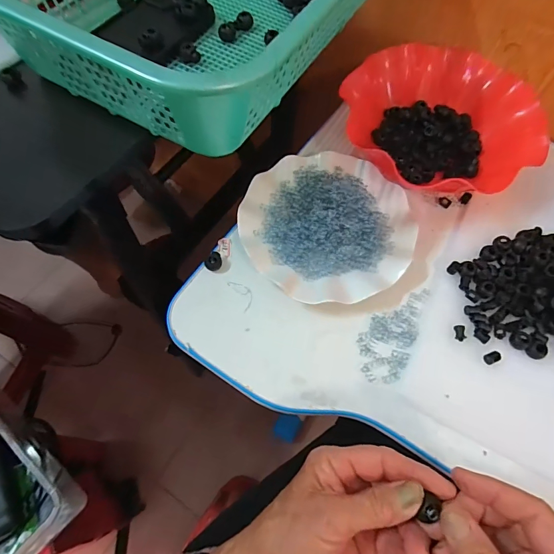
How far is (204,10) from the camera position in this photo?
0.401 m

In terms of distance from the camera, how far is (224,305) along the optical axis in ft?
1.252

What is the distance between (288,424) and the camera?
3.006 feet

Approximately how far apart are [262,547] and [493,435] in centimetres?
22.2

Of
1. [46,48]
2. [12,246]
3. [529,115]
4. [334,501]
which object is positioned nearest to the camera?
[334,501]

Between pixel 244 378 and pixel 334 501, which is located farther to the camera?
pixel 244 378

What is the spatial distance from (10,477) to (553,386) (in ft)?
2.314

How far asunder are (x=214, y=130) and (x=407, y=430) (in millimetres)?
306

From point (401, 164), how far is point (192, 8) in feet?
0.934

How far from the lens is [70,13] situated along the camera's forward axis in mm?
389

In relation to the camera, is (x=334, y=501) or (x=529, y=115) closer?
(x=334, y=501)

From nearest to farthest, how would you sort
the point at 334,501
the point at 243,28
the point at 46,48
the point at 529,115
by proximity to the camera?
1. the point at 334,501
2. the point at 46,48
3. the point at 243,28
4. the point at 529,115

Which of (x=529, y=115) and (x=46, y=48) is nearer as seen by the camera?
(x=46, y=48)

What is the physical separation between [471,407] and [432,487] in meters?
0.124

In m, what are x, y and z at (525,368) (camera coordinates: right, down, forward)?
(0.229, 0.084, 0.352)

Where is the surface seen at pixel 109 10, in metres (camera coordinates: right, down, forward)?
(-0.179, -0.285, 0.410)

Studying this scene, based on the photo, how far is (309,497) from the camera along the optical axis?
250 mm

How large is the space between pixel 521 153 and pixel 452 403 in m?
0.294

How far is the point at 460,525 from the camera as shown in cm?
22.6

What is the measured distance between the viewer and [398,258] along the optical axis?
39.3cm

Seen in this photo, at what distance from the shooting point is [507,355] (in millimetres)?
357

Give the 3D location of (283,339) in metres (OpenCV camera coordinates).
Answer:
(0.006, 0.061, 0.371)

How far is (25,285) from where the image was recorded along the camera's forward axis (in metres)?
1.110
